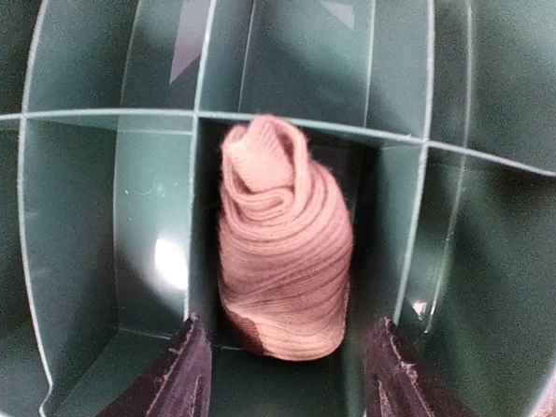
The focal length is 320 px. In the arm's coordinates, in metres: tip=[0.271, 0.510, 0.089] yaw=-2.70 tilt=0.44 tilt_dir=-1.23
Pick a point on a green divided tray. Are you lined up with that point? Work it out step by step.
Green divided tray: pixel (444, 111)
Where the gripper would land: (283, 303)
Error right in the picture ≈ 0.081 m
Error up in the picture ≈ 0.076 m
Picture right, in the arm's axes = (cos(yaw), sin(yaw)) = (cos(-2.70), sin(-2.70)) = (-0.904, -0.427)
Picture up, in the arm's axes = (-sin(yaw), cos(yaw)) = (0.427, -0.904)
Move = error right × picture right + error up × picture up = 0.081 × (-0.904, -0.427) + 0.076 × (0.427, -0.904) = (-0.041, -0.103) m
New position = tip + move = (0.271, 0.510) + (-0.041, -0.103) = (0.230, 0.407) m
Distance to move = √((-0.041)² + (-0.103)²) = 0.111 m
Lined up (within 0.02 m)? 0.111 ≥ 0.02, so no
